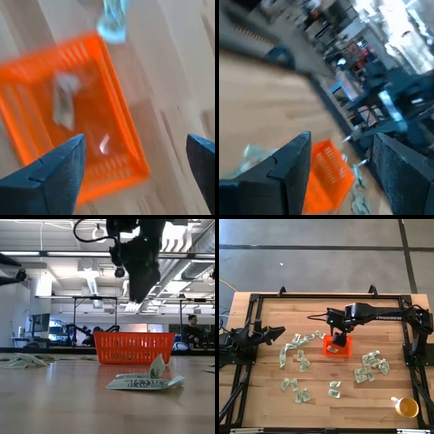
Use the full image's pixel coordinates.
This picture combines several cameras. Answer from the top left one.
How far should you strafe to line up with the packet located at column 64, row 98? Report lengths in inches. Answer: 3.0 in left.
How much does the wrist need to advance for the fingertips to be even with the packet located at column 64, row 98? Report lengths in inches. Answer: 4.7 in.
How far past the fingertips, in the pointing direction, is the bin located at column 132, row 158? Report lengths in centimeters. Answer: 9.7 cm.
